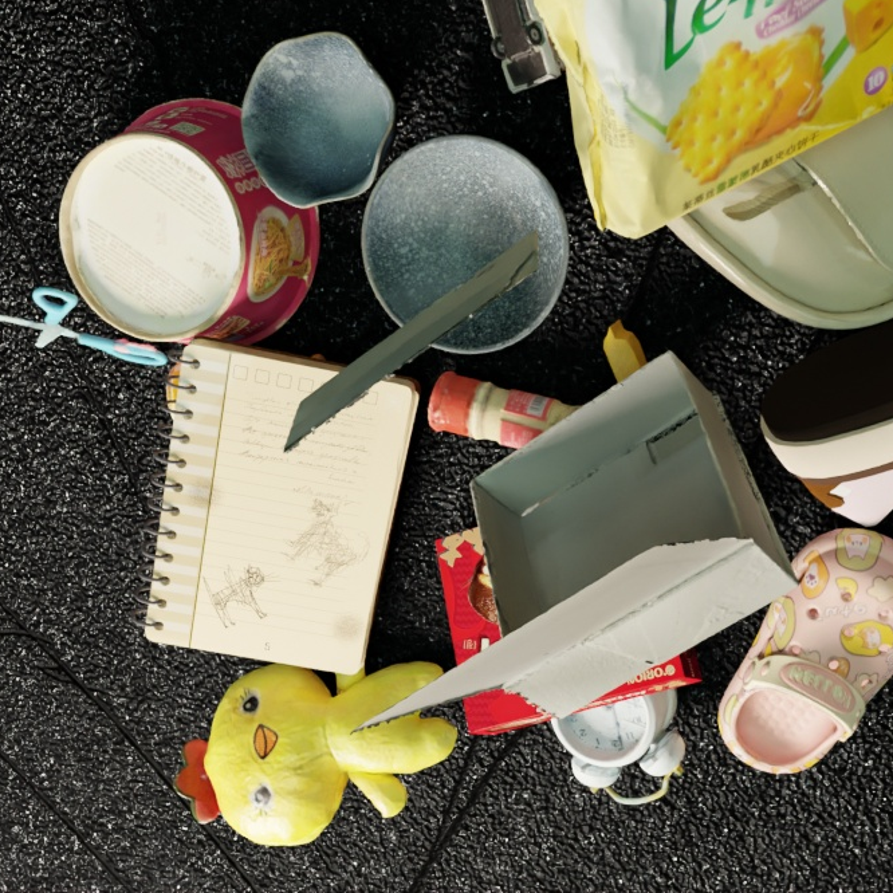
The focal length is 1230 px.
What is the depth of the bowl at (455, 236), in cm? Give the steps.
Endpoints: (464, 135), (464, 355)
Actual span ≈ 14.2 cm
Span in pixels = 355 - 135 = 220 px
Distance from the camera = focal length * actual span / span in pixels = 1230 * 14.2 / 220 = 79.4 cm
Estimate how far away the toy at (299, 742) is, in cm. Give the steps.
Endpoints: (185, 755), (455, 748)
Actual span ≈ 20.0 cm
Span in pixels = sqrt((455 - 185)^2 + (755 - 748)^2) = 270 px
Distance from the camera = focal length * actual span / span in pixels = 1230 * 20.0 / 270 = 91.1 cm
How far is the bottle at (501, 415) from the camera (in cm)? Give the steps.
Endpoints: (436, 380), (569, 415)
Actual span ≈ 9.2 cm
Span in pixels = sqrt((569 - 436)^2 + (415 - 380)^2) = 138 px
Distance from the camera = focal length * actual span / span in pixels = 1230 * 9.2 / 138 = 82.0 cm
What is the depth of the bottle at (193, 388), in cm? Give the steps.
Endpoints: (170, 360), (325, 363)
Actual span ≈ 10.9 cm
Span in pixels = sqrt((325 - 170)^2 + (363 - 360)^2) = 155 px
Distance from the camera = focal length * actual span / span in pixels = 1230 * 10.9 / 155 = 86.5 cm
